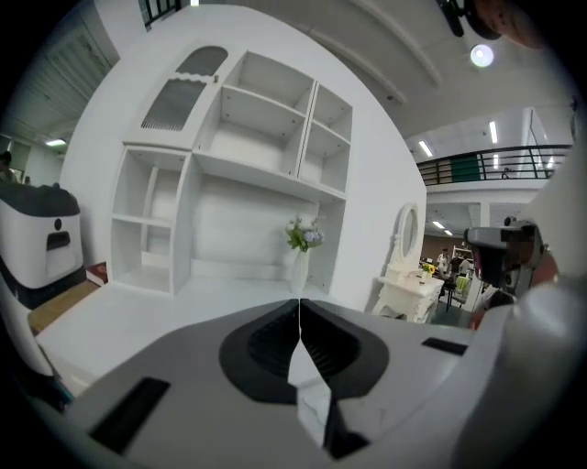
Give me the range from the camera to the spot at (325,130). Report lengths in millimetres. 593 mm, roughly.
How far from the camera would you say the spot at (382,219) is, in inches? Maybe 46.3 in.
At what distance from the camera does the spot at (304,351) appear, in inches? It's 11.7 in away.
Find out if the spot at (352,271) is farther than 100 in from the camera no
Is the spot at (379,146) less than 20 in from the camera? no
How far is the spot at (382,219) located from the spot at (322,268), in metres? Just about 0.847 m.
